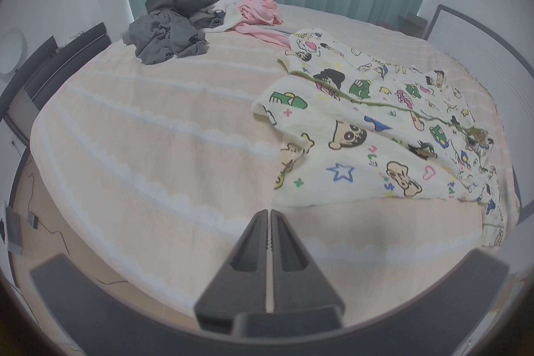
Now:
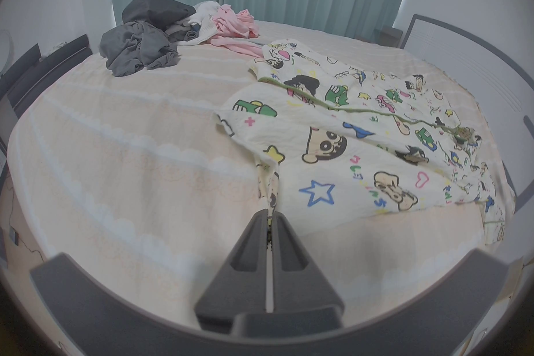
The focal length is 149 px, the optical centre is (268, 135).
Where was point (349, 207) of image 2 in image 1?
[364, 187]
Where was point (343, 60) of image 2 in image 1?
[366, 52]
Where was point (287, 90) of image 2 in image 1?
[316, 84]
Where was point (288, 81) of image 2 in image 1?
[317, 75]
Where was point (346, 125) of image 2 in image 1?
[367, 119]
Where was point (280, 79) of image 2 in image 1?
[310, 73]
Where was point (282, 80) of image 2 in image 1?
[312, 74]
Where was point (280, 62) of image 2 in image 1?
[309, 54]
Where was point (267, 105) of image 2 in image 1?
[298, 97]
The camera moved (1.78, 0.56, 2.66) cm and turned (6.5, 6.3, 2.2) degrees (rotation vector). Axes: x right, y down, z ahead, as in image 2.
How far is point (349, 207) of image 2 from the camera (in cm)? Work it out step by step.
In image 1: (364, 187)
Lens distortion: too large to triangulate
Depth by eye: about 9.8 cm
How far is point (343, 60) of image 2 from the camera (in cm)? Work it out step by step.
In image 1: (366, 52)
Lens distortion: too large to triangulate
Depth by eye: about 41.3 cm
